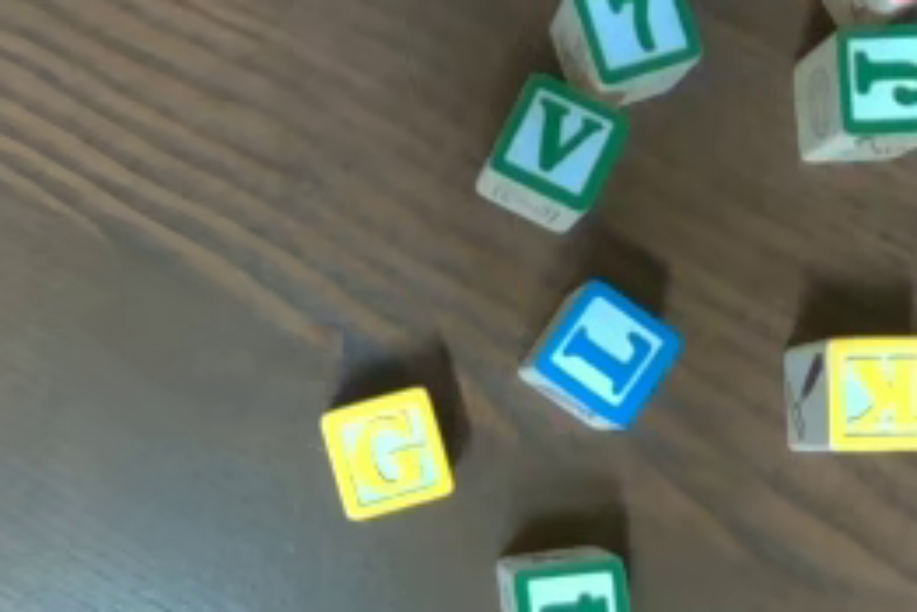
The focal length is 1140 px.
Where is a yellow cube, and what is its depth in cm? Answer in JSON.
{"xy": [383, 435], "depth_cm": 30.8}
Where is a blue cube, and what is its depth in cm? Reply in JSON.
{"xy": [610, 347], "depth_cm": 30.6}
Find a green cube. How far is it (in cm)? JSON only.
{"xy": [561, 589], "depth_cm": 30.4}
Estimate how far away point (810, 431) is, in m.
0.32
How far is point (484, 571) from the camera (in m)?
0.34
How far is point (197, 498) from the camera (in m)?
0.34
